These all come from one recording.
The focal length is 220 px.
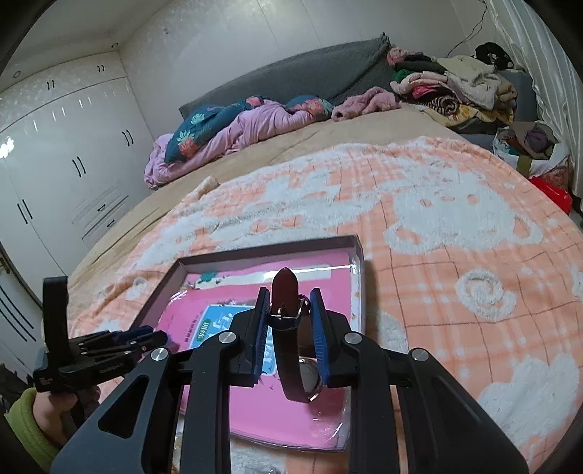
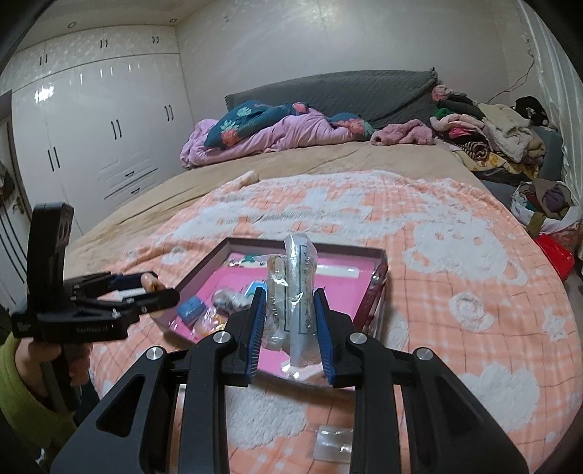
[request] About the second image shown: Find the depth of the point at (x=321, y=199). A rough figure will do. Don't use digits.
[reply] two feet
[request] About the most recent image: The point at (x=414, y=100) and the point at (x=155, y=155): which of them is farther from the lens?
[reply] the point at (x=155, y=155)
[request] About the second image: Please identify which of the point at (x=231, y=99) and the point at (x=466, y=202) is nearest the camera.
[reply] the point at (x=466, y=202)
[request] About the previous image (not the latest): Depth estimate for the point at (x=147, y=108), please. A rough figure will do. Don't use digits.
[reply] seven feet
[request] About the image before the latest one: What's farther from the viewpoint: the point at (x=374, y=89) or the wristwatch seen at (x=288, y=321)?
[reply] the point at (x=374, y=89)
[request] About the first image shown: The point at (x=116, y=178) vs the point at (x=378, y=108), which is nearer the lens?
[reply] the point at (x=378, y=108)
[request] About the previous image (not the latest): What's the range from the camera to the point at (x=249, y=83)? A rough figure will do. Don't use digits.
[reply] six feet
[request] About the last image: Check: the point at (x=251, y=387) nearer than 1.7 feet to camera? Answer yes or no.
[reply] yes
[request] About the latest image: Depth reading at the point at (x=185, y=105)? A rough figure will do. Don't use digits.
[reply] eight feet
